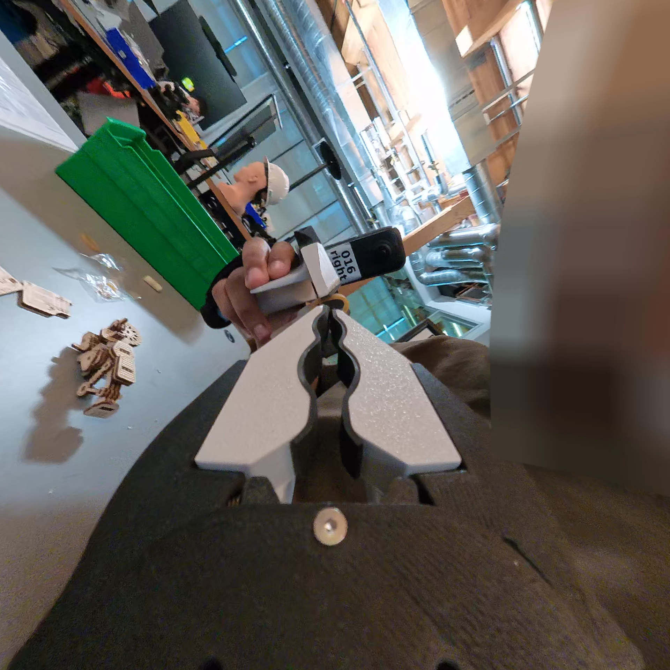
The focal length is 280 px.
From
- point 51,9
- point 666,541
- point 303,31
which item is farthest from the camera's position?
point 303,31

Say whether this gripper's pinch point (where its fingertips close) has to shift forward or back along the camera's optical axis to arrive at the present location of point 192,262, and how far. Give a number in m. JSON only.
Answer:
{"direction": "forward", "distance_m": 0.318}

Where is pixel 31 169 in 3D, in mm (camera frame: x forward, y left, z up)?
(332, 359, 196)

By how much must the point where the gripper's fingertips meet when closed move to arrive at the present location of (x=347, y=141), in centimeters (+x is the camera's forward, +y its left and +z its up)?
(468.3, -21.9, 332.0)

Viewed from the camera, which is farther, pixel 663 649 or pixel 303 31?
pixel 303 31

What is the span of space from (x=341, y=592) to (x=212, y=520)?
0.03 m

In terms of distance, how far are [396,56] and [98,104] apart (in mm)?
3374

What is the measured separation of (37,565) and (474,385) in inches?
13.73

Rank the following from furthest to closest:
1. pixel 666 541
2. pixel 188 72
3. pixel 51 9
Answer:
pixel 188 72 → pixel 51 9 → pixel 666 541

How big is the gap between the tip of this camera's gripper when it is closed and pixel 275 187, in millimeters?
1744

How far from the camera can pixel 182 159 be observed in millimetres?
2924

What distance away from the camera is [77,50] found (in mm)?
2074

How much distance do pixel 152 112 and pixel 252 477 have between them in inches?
153.70

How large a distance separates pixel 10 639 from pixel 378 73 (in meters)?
4.61

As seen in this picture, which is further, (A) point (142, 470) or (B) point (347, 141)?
(B) point (347, 141)

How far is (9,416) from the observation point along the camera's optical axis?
0.17 meters

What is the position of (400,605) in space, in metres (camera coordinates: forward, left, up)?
(0.041, -0.010, -0.040)

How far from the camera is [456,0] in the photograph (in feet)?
8.17

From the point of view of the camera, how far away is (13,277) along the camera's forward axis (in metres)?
0.23

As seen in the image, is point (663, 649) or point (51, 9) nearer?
point (663, 649)

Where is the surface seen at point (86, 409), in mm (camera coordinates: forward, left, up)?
(218, 193, -58)

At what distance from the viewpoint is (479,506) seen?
0.186 feet

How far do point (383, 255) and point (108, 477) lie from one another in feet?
0.96

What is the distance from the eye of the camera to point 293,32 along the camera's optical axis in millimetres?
4256

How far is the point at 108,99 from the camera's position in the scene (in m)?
2.33

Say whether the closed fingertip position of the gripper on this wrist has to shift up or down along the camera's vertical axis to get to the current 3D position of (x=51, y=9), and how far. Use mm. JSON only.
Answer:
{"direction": "up", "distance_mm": 1772}

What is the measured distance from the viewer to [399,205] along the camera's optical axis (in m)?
4.50
